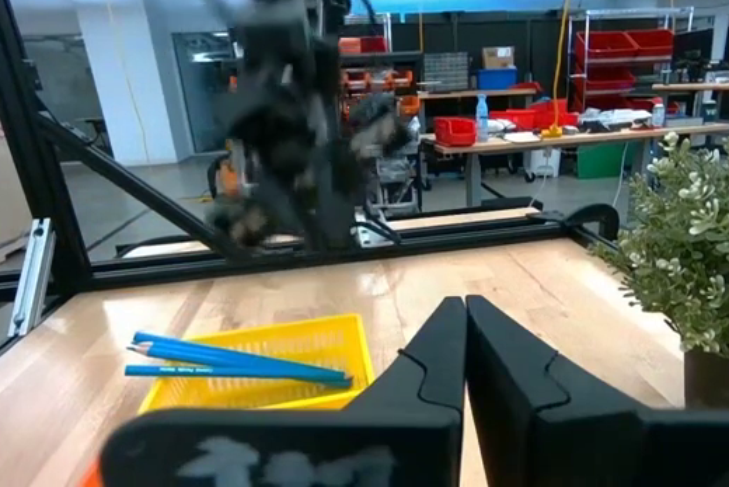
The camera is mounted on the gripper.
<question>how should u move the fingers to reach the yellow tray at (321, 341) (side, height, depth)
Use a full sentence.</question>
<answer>Getting the fingertips onto the yellow tray requires moving 9.4 centimeters to the left, 16.4 centimeters down and 23.5 centimeters forward.</answer>
